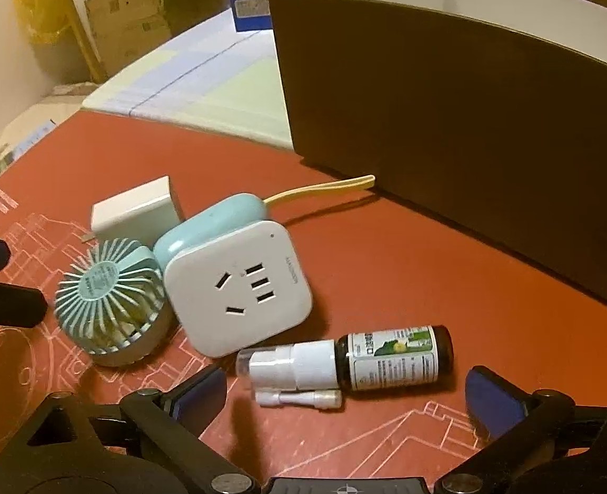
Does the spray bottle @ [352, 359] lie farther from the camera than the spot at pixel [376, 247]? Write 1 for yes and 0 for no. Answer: 0
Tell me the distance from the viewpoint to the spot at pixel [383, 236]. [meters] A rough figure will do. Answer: About 0.22 meters.
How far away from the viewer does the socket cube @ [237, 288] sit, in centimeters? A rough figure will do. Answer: About 16 centimeters.
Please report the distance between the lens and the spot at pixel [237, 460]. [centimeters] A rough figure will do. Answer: About 15 centimeters.
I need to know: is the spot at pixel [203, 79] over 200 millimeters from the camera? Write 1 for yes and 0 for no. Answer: 1
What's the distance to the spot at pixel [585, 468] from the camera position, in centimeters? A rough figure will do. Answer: About 5 centimeters.
